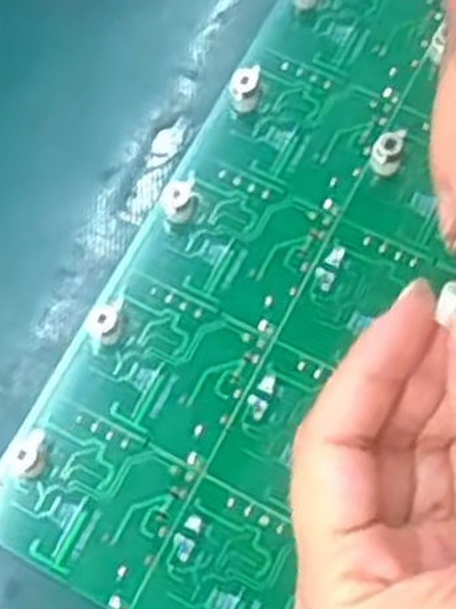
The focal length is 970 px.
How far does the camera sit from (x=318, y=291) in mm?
305

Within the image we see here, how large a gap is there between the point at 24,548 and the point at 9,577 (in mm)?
13

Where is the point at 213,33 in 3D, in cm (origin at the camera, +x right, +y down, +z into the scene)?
(-0.6, -9.8, 34.8)

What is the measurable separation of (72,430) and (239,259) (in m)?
0.07

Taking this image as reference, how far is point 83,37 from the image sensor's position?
1.135ft

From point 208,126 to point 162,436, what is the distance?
10.7 cm

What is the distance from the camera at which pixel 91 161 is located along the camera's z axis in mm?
330

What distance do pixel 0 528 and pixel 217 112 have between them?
0.499 feet

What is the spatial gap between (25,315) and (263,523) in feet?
0.33

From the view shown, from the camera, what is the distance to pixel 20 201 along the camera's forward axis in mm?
324

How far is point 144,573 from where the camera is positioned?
0.901 ft

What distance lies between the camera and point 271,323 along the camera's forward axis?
302 mm

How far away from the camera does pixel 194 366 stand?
0.971 feet

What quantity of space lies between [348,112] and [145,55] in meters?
0.08

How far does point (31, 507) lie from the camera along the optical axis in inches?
11.06

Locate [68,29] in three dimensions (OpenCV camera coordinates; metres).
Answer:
(-0.058, -0.100, 0.347)

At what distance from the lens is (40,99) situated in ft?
1.11

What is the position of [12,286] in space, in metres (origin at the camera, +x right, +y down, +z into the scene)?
(-0.071, -0.006, 0.313)
